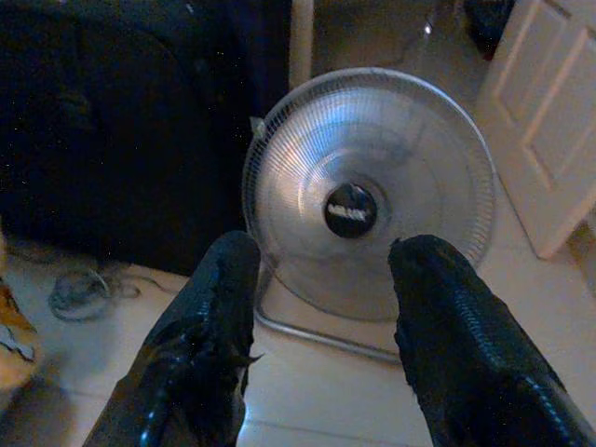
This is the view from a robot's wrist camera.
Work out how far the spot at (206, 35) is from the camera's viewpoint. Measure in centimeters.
roughly 57 cm
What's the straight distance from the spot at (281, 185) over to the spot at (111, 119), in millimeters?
roughly 292 mm
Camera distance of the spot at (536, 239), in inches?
roughly 35 in
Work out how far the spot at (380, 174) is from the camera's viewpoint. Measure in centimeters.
roughly 60 cm
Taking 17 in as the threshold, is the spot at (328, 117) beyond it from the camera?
yep
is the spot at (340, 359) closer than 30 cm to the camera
nope
